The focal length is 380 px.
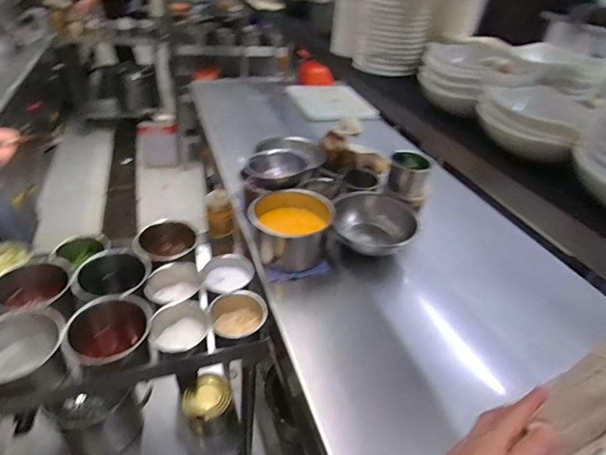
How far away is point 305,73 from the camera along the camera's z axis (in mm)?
1918

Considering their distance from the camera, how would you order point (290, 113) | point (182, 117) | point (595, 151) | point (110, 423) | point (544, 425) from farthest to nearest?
point (182, 117) > point (290, 113) > point (110, 423) > point (595, 151) > point (544, 425)

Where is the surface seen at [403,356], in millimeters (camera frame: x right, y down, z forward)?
(203, 260, 758)

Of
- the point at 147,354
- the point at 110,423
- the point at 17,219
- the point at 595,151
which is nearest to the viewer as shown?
the point at 595,151

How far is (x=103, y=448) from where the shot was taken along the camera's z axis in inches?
43.51

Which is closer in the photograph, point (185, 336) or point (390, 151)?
point (185, 336)

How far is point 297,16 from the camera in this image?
1162 mm

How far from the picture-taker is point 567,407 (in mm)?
342

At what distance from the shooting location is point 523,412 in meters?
0.375

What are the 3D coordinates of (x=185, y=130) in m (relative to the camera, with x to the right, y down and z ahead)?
(-0.773, -0.636, 2.468)

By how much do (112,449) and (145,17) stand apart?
2.443 m

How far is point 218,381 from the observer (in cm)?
120.0

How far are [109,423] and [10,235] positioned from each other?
672 millimetres

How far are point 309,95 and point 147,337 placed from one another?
1370mm

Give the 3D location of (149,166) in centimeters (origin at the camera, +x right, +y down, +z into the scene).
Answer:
(-104.4, -41.5, 253.4)

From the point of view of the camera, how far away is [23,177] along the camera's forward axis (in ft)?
5.676

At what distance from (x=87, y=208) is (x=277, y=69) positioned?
129.8 cm

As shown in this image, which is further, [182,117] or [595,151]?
[182,117]

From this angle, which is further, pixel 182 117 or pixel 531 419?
pixel 182 117

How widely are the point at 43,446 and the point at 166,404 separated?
387mm

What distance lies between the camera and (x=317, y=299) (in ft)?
2.727

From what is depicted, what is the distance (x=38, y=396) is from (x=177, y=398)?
1.794ft

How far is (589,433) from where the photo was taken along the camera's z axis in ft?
1.069
